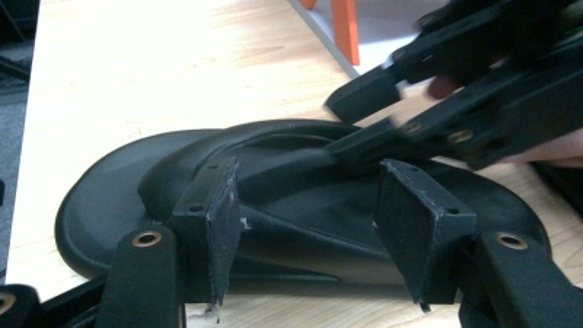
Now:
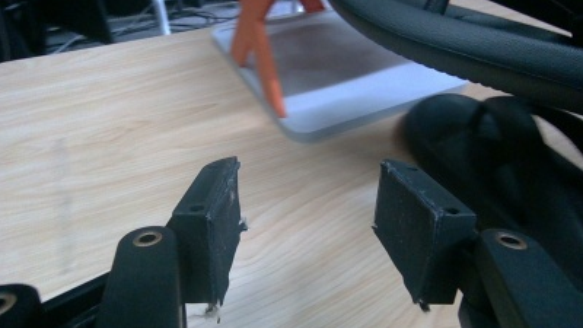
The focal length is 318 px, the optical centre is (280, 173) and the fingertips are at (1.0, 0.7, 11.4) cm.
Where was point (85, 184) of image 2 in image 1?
[154, 116]
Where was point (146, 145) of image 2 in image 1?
[213, 82]
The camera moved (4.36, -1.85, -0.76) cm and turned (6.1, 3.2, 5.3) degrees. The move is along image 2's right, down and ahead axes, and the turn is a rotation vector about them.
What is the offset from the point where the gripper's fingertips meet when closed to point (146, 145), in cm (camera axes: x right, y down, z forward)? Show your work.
Match in image 1: (213, 82)
Lens distortion: small
Without the rotation = (213, 82) rotated by (-6.1, -3.2, -5.3) degrees = (189, 124)
Disparity in x = 189 - 146 = 43 px
Pixels from centre = 189 - 280 = -91 px
Depth = (focal length × move right - pixels from centre × move ahead) / disparity = (318 × 4.36 - (-91) × (-0.76)) / 43 = (1386.48 - 69.16) / 43 = 1317.32 / 43 = 30.6 cm
Right of the camera = (x - centre x) × depth / focal length = (146 - 280) × 30.6 / 318 = -12.9 cm
Down from the camera = (y - centre y) × depth / focal length = (145 - 173) × 30.6 / 318 = -2.7 cm
From the fingertips = (right, down, depth) - fingertips = (-12.9, -2.7, 30.6) - (1.0, 0.7, 11.4) = (-13.9, -3.4, 19.2) cm
Between the fingers? no
